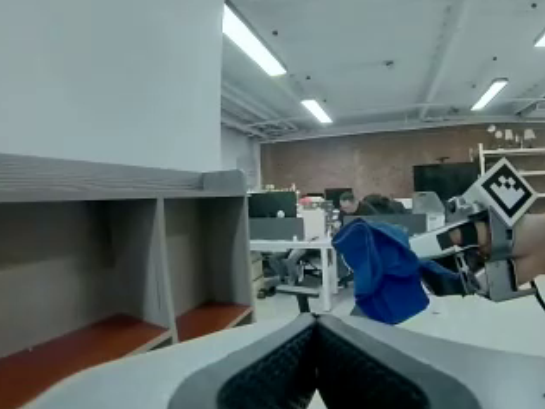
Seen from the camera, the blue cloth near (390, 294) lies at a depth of 26.6 cm.
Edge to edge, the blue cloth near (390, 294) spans 7.2 cm.
